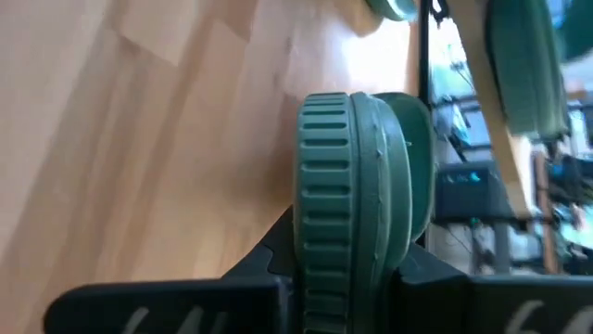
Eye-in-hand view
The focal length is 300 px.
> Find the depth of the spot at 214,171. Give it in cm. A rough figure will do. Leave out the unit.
20
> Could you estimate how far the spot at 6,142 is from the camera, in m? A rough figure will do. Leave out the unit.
0.13
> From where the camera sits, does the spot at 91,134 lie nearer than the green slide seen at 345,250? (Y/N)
N.
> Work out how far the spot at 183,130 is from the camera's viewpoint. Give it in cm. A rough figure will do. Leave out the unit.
19
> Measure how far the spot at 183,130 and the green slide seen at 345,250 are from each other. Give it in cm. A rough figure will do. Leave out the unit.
16
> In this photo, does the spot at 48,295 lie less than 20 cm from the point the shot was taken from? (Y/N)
Y.
